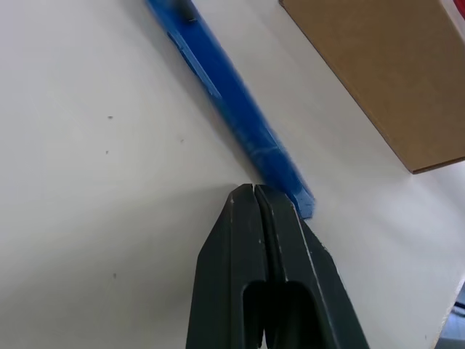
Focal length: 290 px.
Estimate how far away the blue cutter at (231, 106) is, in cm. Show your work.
Real span ≈ 1.2 cm
Endpoints: (221, 113), (249, 95)
Apparent span = √((249 - 221)² + (113 - 95)²) = 33 px
Distance from the camera = focal length × real span / apparent span = 290 × 1.2 / 33 = 10.5 cm
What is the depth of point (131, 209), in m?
0.082
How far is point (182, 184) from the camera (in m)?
0.092
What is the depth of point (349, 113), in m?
0.160
